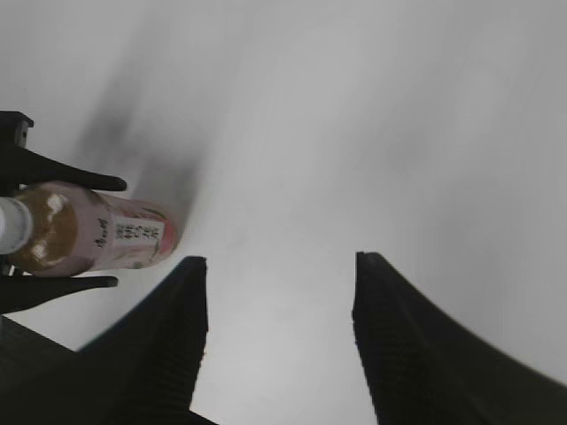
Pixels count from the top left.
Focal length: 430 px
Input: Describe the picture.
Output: A bottle with a printed label lies between two dark jaws at the left, above a pale surface, with two gripper fingers at the bottom.
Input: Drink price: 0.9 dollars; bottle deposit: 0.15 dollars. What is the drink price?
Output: The drink price is 0.9 dollars.
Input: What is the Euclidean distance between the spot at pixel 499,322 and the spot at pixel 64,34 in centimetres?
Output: 52.6
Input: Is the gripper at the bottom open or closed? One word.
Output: Open
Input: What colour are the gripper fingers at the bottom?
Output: Black
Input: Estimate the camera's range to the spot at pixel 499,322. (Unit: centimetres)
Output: 39.7
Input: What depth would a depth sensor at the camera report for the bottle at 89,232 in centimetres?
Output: 28.1
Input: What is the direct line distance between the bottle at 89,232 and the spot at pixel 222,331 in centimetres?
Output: 19.2
